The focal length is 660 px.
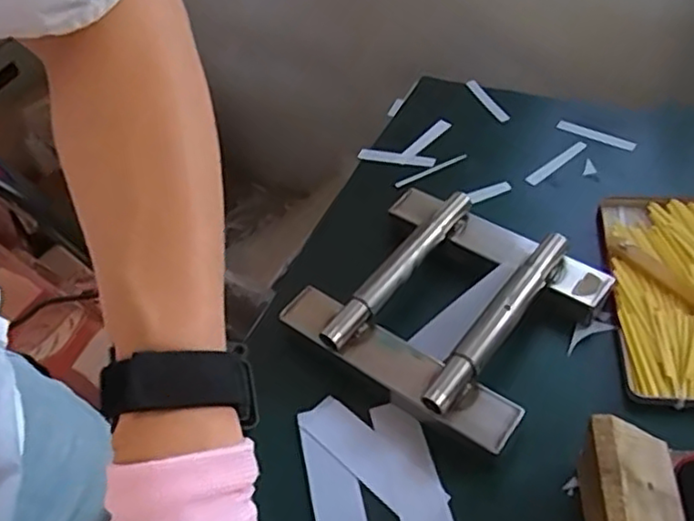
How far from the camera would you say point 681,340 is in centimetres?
47.1

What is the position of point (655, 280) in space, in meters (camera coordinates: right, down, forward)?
(0.241, 0.015, 0.505)

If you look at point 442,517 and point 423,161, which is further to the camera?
point 423,161

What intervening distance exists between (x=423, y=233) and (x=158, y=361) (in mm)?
298

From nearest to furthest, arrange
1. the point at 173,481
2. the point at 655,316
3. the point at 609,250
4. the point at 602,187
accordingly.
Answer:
1. the point at 173,481
2. the point at 655,316
3. the point at 609,250
4. the point at 602,187

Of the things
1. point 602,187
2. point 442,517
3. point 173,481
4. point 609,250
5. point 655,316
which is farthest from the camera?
point 602,187

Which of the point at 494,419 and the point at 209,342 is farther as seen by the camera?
the point at 494,419

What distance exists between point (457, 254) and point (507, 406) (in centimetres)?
14.9

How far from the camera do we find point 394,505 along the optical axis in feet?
1.430

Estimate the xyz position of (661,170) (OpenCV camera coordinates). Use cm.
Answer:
(29.3, -8.3, 59.5)

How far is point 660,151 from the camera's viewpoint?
0.607 m

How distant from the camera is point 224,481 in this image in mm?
265

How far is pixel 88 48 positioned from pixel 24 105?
1.289 meters

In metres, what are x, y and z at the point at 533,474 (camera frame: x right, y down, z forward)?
(0.124, 0.142, 0.437)

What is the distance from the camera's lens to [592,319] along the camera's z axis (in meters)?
0.503

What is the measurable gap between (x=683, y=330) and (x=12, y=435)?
1.485 ft

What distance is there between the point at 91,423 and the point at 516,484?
31.5cm

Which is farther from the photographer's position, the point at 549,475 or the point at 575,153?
the point at 575,153

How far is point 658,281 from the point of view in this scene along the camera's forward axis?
0.503 m

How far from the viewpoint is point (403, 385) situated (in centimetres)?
46.3

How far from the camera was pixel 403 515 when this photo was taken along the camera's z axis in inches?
16.97

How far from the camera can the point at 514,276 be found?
19.13 inches

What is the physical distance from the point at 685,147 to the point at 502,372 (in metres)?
0.294
